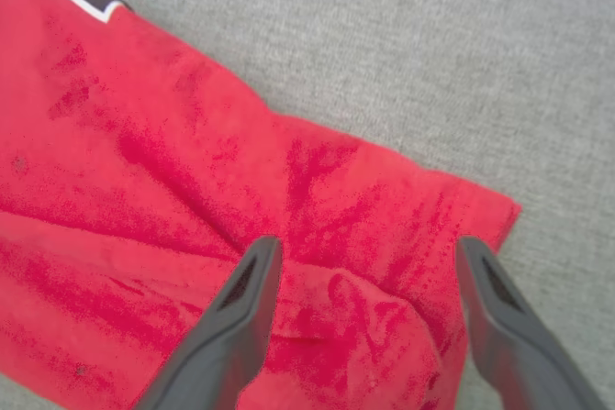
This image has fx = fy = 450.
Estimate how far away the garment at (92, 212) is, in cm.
15.4
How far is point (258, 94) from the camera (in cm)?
15.8
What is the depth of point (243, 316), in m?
0.082
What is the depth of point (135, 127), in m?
0.146
